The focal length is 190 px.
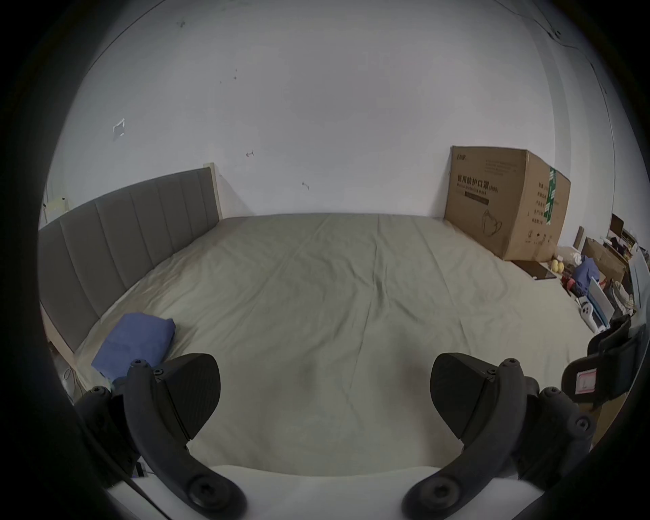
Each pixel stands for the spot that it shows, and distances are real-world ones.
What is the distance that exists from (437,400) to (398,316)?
0.34 metres

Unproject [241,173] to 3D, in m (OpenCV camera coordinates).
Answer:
(-0.518, -0.536, 1.028)

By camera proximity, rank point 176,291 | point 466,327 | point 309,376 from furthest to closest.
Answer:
point 176,291, point 466,327, point 309,376

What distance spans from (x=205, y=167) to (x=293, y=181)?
0.56m

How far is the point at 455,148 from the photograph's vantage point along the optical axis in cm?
87.1

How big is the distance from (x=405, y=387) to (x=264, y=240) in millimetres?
693

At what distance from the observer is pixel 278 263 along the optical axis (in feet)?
1.92

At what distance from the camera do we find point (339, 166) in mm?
1008

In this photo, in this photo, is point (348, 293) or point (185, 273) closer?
point (348, 293)

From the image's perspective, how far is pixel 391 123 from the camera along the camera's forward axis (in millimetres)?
864

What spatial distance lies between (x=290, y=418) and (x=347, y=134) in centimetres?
117.7

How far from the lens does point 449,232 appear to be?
0.85m

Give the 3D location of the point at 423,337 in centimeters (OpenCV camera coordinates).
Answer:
(19.2, 15.0, 32.6)

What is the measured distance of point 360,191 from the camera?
3.514ft

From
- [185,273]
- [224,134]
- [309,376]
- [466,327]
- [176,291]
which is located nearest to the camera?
[309,376]

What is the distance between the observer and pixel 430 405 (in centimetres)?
20.8

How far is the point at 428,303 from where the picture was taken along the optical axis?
413mm

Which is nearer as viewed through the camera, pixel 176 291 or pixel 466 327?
pixel 466 327

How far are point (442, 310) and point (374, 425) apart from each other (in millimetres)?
300

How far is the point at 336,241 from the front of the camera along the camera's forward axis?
730 mm

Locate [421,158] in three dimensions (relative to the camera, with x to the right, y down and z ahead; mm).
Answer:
(569, -607, 950)

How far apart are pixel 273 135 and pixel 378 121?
0.60 meters

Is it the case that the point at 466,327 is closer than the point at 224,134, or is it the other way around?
the point at 466,327
